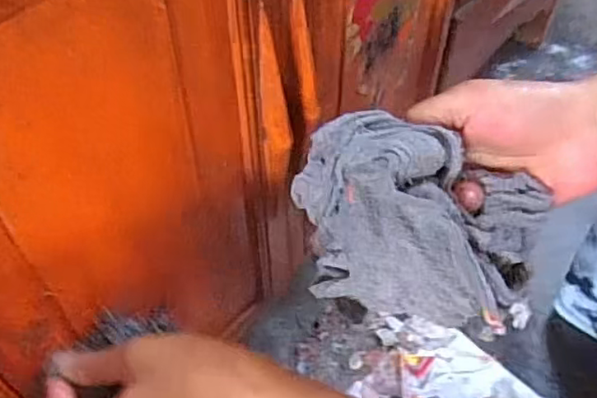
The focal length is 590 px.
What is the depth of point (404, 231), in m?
0.300
